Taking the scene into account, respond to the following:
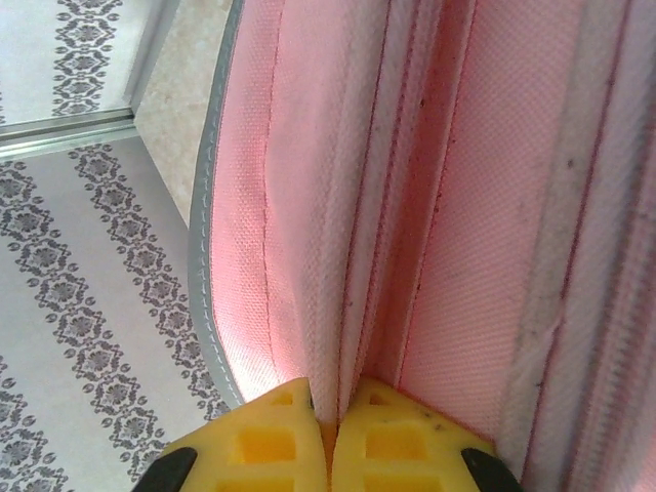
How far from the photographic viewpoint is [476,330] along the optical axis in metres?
0.063

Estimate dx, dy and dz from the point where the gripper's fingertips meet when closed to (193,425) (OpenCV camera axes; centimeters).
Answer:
(-23.0, 26.3, 58.6)

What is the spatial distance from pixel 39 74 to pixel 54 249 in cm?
25.7

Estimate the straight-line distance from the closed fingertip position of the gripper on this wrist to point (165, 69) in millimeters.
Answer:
576

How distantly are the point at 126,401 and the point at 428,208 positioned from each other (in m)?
0.704

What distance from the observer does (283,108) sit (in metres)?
0.080

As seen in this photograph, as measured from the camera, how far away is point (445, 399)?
0.228 ft

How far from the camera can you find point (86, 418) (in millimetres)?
598

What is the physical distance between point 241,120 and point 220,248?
33 mm

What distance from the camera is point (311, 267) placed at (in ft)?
0.223

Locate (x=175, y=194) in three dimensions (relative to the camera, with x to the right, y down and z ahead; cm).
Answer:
(-25.6, -9.4, 67.5)

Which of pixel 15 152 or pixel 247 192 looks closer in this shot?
pixel 247 192

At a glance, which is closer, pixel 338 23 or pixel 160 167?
pixel 338 23

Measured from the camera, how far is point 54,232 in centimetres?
63.5

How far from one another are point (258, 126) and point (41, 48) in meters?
0.578

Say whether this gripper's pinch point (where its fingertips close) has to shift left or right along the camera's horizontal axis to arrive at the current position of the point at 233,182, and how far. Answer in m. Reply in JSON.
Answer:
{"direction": "left", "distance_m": 0.023}

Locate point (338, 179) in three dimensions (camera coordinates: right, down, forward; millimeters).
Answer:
(2, -11, 63)

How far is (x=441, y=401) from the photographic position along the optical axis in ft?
0.230

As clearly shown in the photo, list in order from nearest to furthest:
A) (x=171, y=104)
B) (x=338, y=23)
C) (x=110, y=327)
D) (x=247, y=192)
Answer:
(x=338, y=23) < (x=247, y=192) < (x=171, y=104) < (x=110, y=327)

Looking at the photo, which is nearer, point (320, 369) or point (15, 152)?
point (320, 369)

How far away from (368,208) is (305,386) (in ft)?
0.138

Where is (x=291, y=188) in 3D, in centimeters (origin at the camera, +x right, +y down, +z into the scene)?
(-0.7, -1.1, 7.5)

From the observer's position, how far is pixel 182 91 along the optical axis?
536 mm

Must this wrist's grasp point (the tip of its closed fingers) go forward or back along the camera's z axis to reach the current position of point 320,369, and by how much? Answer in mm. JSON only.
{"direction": "back", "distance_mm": 24}

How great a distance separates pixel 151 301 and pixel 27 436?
24.6 cm

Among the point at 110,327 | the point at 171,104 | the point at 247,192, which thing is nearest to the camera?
the point at 247,192

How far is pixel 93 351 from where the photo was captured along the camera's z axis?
2.053 ft
